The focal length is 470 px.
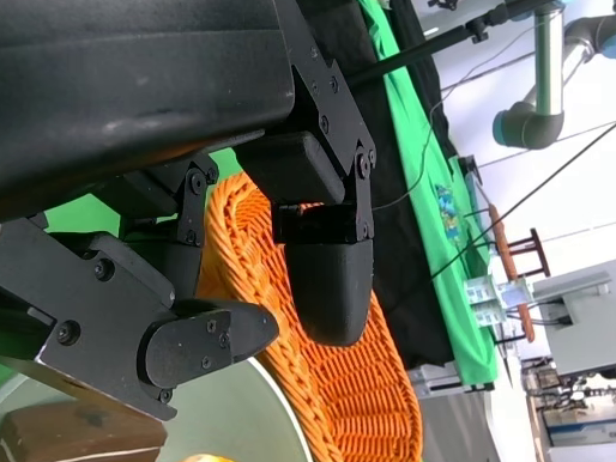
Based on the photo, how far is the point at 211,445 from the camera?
237mm

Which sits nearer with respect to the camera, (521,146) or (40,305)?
(40,305)

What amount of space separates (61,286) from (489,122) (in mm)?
1893

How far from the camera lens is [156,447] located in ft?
0.694

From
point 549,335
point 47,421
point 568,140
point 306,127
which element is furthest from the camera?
point 568,140

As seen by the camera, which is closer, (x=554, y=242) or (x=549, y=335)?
(x=549, y=335)

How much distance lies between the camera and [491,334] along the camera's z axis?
104.4 cm

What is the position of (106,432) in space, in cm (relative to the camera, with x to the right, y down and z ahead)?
(-8.4, 8.4, 19.1)

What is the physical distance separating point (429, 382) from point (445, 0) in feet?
3.304

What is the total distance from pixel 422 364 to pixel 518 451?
482 mm

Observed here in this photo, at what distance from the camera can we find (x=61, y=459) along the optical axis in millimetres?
174

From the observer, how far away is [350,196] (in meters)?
0.139

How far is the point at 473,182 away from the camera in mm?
1597

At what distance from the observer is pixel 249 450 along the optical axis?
237 millimetres

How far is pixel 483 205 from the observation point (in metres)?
1.652

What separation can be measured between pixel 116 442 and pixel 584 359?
126.7cm

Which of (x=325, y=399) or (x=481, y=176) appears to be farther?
(x=481, y=176)

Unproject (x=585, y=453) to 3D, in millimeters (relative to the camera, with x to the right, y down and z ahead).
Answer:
(3495, 2797, 5773)

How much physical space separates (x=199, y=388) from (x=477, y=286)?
0.855 m

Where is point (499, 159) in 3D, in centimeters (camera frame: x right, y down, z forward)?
(73.9, -27.5, 182.3)

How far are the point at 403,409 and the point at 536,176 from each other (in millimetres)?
1634

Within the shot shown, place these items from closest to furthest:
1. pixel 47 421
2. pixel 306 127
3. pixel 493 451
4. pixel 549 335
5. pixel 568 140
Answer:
pixel 306 127
pixel 47 421
pixel 493 451
pixel 549 335
pixel 568 140

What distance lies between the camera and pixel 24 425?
17.2cm
